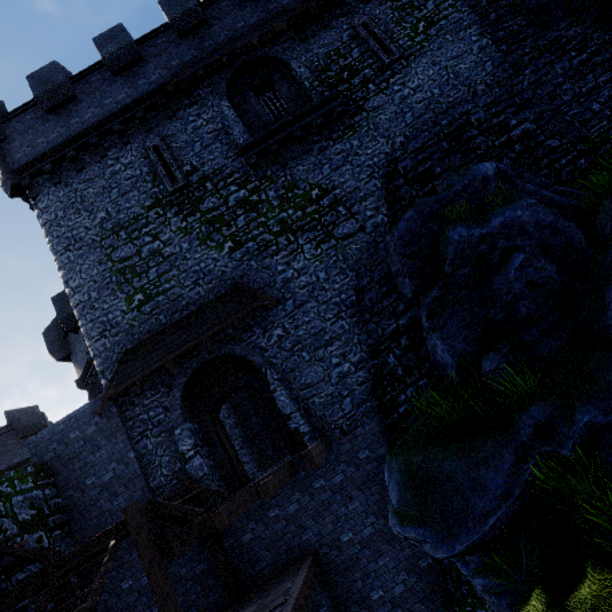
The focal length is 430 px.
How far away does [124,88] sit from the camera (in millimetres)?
16213

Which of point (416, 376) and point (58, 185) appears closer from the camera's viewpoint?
point (416, 376)

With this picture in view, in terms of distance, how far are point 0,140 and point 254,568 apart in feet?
57.8

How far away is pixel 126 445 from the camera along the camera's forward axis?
45.5ft

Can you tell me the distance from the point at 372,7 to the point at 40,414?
1221 inches

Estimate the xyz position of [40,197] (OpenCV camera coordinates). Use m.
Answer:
(-10.05, -4.22, 16.32)

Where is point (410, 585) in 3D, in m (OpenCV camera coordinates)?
(2.77, 7.19, 11.92)

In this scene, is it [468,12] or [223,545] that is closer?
[223,545]

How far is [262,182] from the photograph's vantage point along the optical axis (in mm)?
14934

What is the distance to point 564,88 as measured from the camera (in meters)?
13.2

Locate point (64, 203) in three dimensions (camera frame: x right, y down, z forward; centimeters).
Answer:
(-901, -391, 1609)

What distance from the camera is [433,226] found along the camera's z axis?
11.2m

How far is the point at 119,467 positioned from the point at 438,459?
392 inches

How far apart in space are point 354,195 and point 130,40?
11.0 m

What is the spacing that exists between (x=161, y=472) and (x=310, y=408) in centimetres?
488

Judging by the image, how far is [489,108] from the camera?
44.5ft

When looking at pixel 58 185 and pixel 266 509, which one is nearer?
pixel 266 509

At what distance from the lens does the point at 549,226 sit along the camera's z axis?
30.2ft

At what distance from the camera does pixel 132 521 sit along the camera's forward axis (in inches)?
396

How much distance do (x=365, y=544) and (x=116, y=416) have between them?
326 inches

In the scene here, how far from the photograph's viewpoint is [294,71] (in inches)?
614

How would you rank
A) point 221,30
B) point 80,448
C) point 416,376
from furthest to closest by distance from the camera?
1. point 221,30
2. point 80,448
3. point 416,376

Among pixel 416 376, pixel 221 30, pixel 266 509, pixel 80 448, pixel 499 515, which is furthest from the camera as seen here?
pixel 221 30
